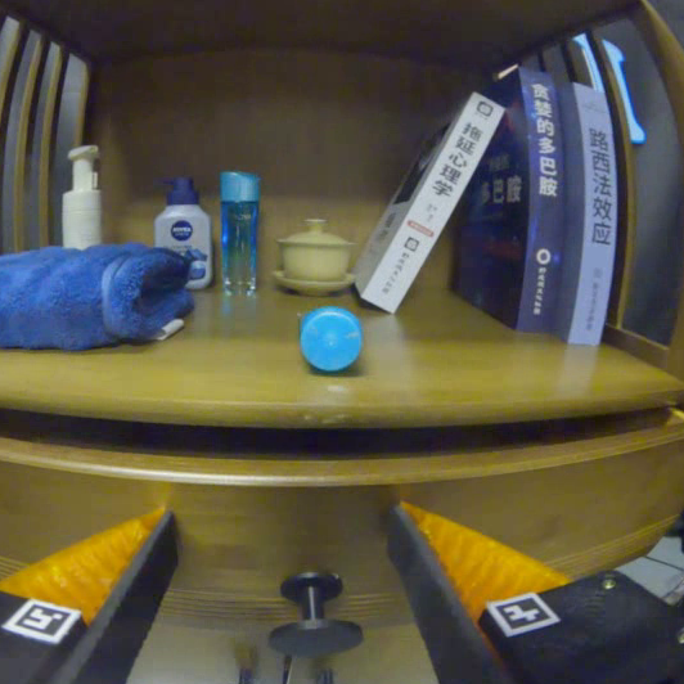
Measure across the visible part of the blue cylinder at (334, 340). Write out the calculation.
Actual span ≈ 3.2 cm
Endpoints: (300, 340), (363, 340)
Span in pixels = 363 − 300 = 63 px
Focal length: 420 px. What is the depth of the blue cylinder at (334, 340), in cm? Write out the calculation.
Distance = focal length × actual span ÷ span in pixels = 420 × 3.2 ÷ 63 = 21.3 cm
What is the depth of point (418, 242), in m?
0.334
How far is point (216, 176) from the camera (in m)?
0.458
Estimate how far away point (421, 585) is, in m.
0.100
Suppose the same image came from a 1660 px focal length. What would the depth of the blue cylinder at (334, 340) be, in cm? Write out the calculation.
Distance = focal length × actual span ÷ span in pixels = 1660 × 3.2 ÷ 63 = 84.3 cm
